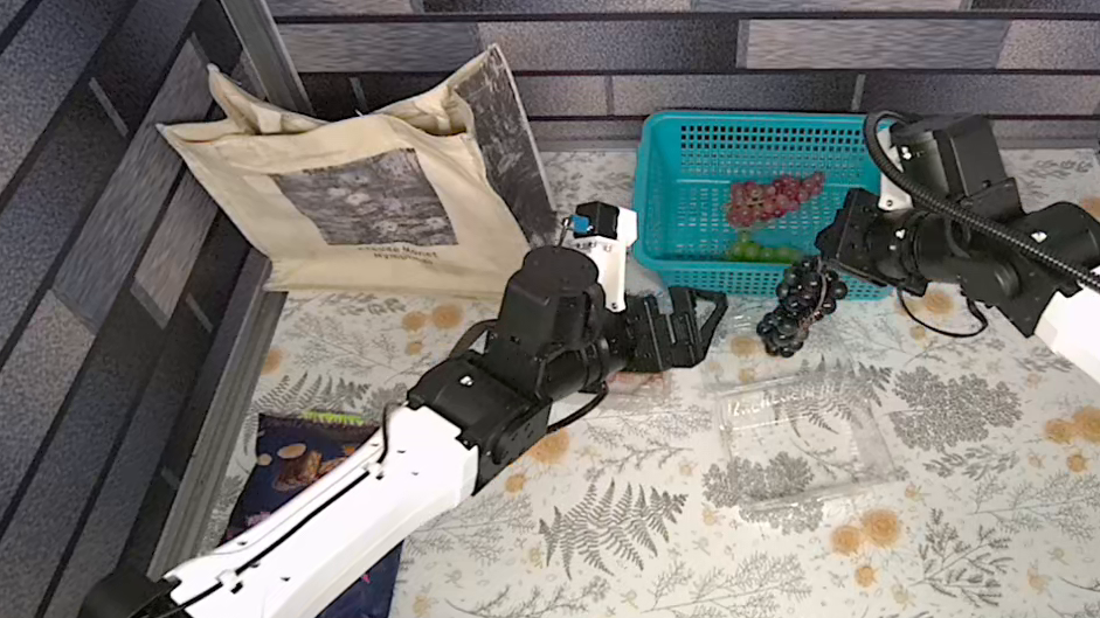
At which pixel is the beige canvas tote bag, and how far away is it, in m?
(444, 191), 0.949 m
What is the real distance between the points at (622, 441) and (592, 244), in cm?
32.8
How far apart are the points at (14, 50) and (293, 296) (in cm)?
43.9
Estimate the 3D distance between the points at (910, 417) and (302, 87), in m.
0.926
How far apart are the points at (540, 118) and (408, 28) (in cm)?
22.4
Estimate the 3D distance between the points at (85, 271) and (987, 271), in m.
0.796
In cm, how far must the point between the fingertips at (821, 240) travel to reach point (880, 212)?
10.3
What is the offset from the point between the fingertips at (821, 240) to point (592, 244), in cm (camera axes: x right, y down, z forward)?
-20.8, 0.2, -9.1
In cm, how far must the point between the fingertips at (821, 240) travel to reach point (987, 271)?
26.1
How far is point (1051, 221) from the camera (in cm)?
55.8
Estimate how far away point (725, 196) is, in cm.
117.1
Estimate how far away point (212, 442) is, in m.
1.000
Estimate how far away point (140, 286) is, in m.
0.885
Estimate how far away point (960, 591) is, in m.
0.847
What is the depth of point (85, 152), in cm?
79.9
